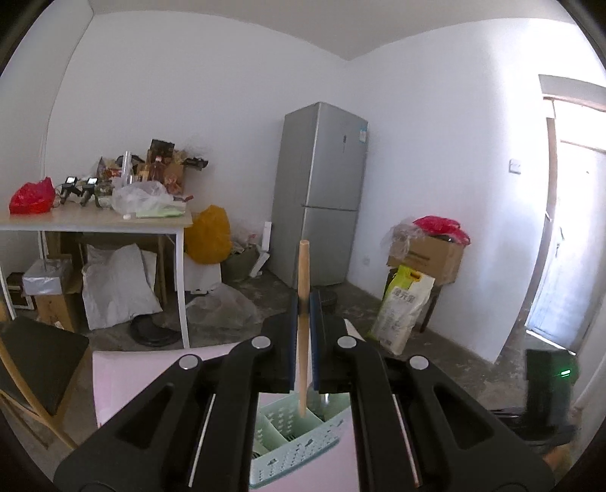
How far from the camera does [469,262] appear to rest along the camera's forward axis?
1351mm

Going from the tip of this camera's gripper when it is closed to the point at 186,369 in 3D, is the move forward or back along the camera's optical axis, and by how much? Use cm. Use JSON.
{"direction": "back", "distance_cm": 7.1}

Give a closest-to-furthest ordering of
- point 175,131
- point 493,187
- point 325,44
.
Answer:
point 493,187, point 175,131, point 325,44

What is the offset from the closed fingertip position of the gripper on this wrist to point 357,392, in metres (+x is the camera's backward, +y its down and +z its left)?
(0.073, 0.011, -0.016)

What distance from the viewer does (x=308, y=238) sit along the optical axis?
6.374 ft

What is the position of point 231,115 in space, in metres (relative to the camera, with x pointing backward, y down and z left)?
(-1.881, -1.174, 0.687)

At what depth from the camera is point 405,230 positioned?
4.806 ft

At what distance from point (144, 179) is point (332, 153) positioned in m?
1.47

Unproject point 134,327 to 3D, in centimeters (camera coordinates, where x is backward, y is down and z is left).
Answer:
(-106.1, 52.7, 103.5)

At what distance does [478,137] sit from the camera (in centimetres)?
121.9

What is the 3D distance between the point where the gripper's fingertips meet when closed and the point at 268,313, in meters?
1.58

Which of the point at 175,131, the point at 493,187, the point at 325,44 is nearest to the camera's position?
the point at 493,187

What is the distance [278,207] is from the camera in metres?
2.21

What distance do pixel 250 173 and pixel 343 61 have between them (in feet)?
6.41

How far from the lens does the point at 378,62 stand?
1.91 meters

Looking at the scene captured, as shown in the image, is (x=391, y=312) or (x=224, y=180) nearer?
(x=391, y=312)

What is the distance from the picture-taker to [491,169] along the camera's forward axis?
1.18 metres

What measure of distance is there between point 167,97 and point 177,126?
0.32 m

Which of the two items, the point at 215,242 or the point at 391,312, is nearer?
the point at 391,312

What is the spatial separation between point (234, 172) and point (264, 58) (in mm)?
1300

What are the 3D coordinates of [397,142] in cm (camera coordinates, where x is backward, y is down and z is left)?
(-184.5, -89.2, -83.5)

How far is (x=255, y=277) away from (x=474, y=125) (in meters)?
2.33

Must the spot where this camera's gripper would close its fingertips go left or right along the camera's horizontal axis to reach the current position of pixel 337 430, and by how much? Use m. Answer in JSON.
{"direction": "right", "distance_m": 0.053}

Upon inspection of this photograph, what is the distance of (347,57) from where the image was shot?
2239mm

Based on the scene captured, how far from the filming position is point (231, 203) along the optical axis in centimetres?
209.6

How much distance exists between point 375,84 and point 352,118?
2.146 ft
